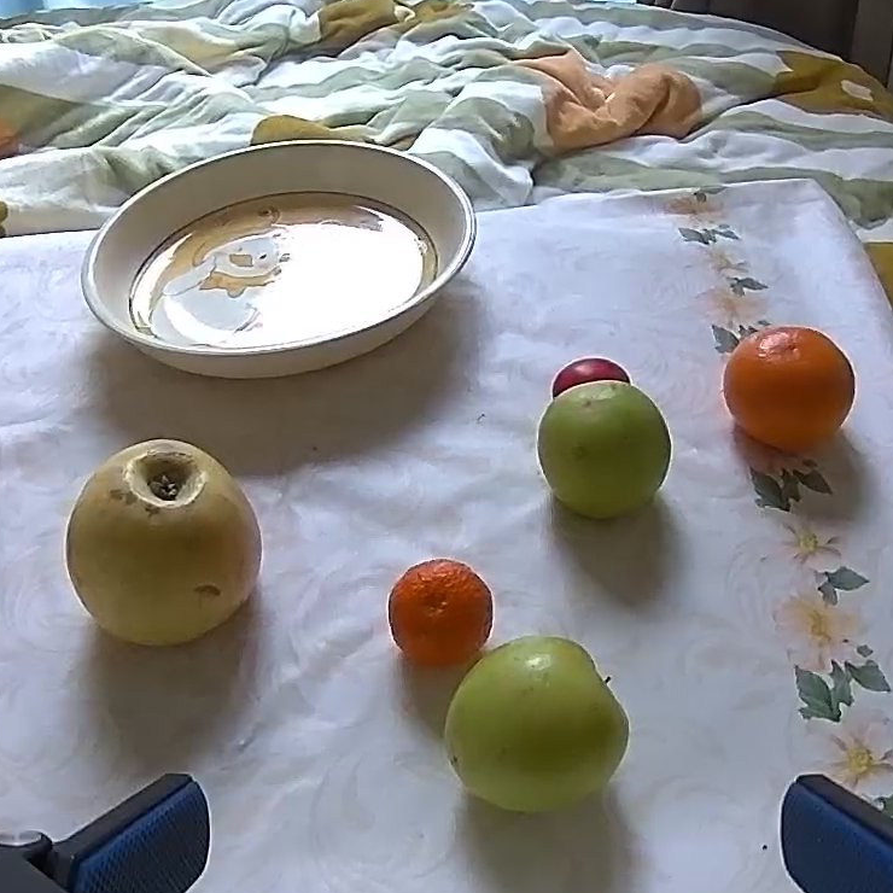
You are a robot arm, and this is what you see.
Prompt: Suppose the photo fades out column by column, beginning on the right. Is the green apple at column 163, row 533 gone before the middle of the picture?
Response: no

Prompt: With y growing downward, would a filter keeping objects whose y is greater than the y of the green apple keep the green fruit at column 538, row 735?
Response: yes

Prompt: Which way should a virtual pan shift the view, right or left, so that the green apple drifts toward the centre?
Response: left

